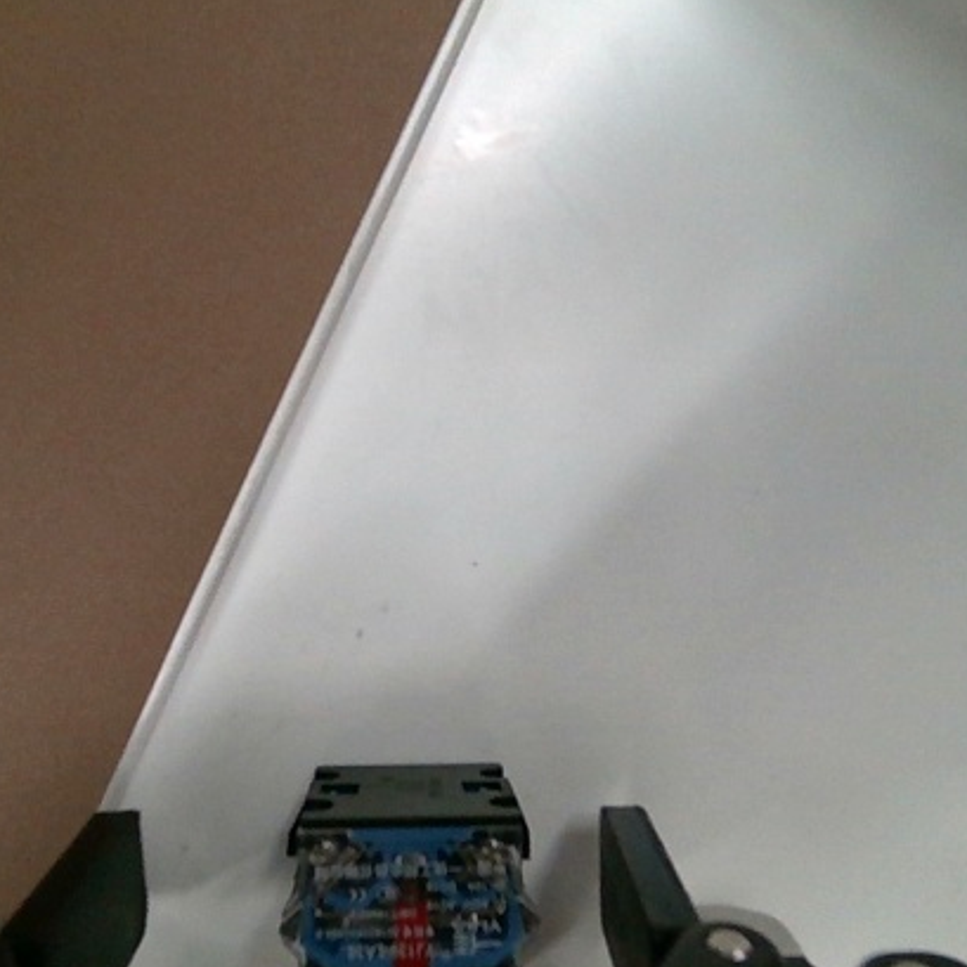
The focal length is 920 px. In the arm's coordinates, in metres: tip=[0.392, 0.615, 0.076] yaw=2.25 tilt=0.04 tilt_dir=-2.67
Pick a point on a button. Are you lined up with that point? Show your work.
Button: pixel (407, 890)
Spot straight below the gripper: (373, 838)
Error right in the image ≈ 0.007 m
Error up in the image ≈ -0.001 m
Image right, in the arm's axes = (cos(yaw), sin(yaw)) = (cos(2.25), sin(2.25)) = (-0.628, 0.778)
Image up, in the arm's axes = (-sin(yaw), cos(yaw)) = (-0.778, -0.628)
Move = error right × image right + error up × image up = 0.007 × (-0.628, 0.778) + (-0.001) × (-0.778, -0.628) = (-0.004, 0.006) m
Target = tip + move = (0.392, 0.615) + (-0.004, 0.006) = (0.388, 0.621) m
Distance to move = √((-0.004)² + 0.006²) = 0.007 m
Lined up (within 0.02 m)? 0.007 < 0.02, so yes
